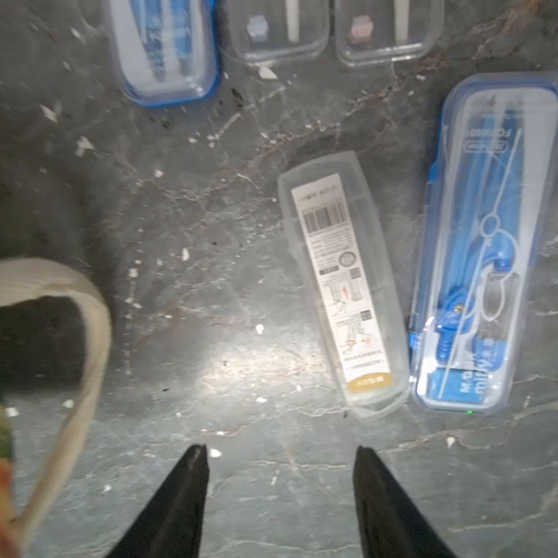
**Which direction of camera yaw, left or right, would take the blue case @ <162, 32> farther from the middle of the image?**
Right.

**If the blue case @ <162, 32> were knocked straight sideways toward the farther of the photo's left and right edges, which edge would it head for, left or right?**
Right.

**Tapping the labelled case @ <502, 112> on its right edge sends it which way, away from the centre or toward the centre of the image?**
Toward the centre.

